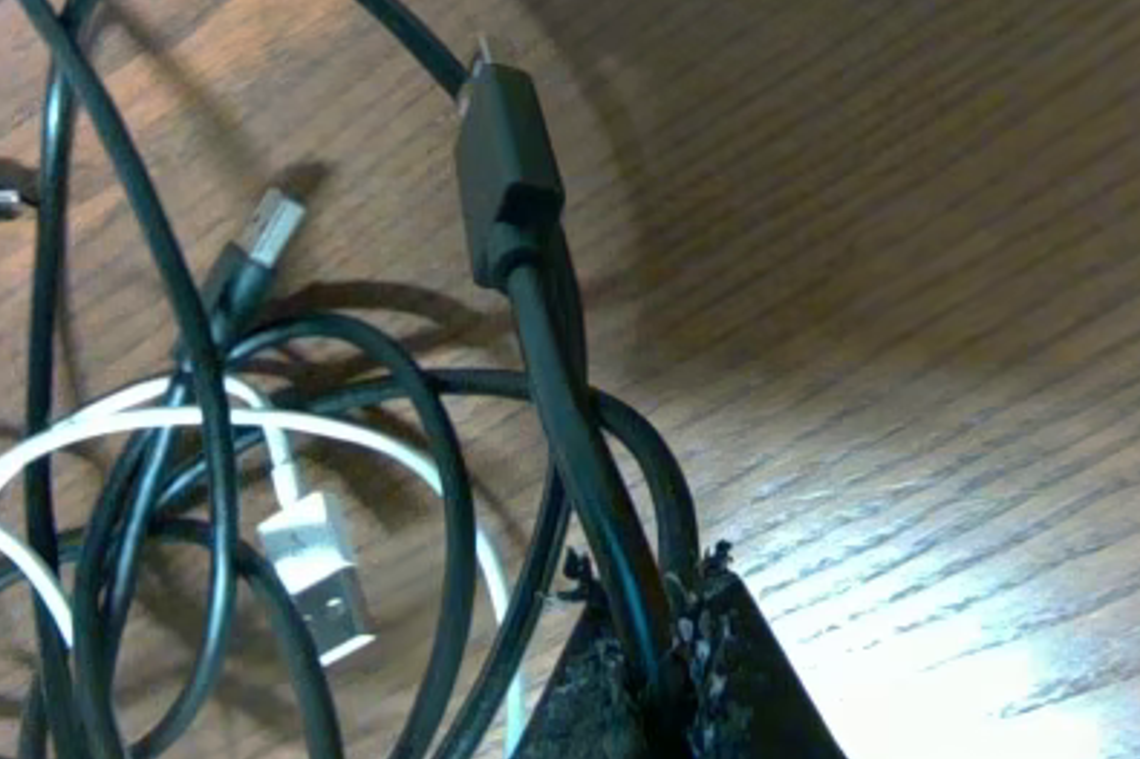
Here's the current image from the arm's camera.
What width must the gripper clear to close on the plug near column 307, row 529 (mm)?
14mm or so.
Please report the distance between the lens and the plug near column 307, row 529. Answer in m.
It's roughly 0.172m from the lens.
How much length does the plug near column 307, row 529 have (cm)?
It's about 2.9cm long.
